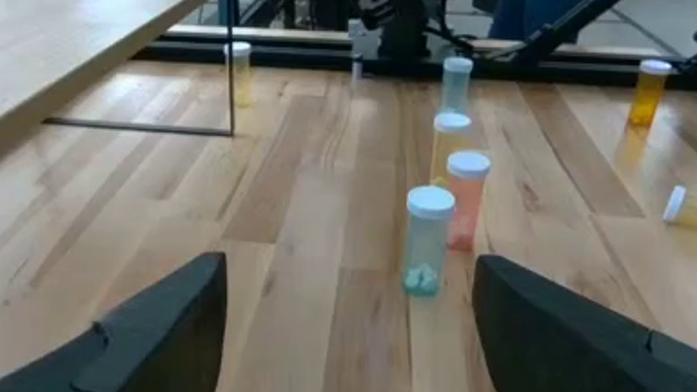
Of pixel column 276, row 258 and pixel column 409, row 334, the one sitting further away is pixel column 276, row 258.
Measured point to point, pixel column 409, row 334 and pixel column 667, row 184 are 29.5 centimeters apart.
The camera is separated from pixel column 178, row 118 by 57.4 centimeters.
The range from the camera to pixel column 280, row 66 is 73.0 centimeters.
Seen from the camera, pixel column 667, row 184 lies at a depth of 50.1 centimeters.
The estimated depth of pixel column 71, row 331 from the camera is 31.6 centimeters.
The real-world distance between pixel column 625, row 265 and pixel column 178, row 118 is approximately 41.1 centimeters.
